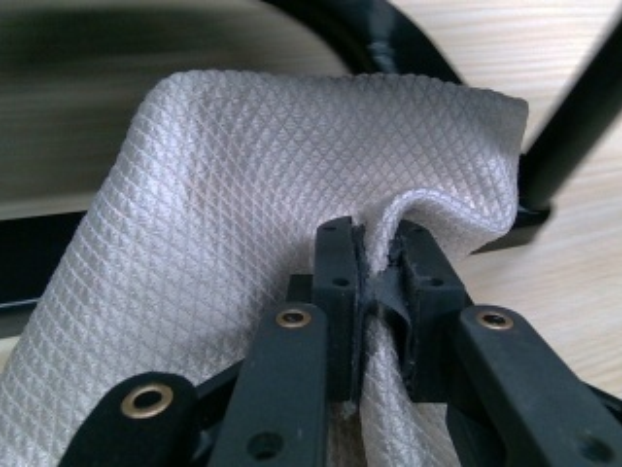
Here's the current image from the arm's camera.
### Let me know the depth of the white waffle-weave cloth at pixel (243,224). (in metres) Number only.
0.106

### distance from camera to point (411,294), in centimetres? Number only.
8.0

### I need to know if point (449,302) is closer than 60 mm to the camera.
no

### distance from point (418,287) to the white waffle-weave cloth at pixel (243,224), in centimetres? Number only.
4.8

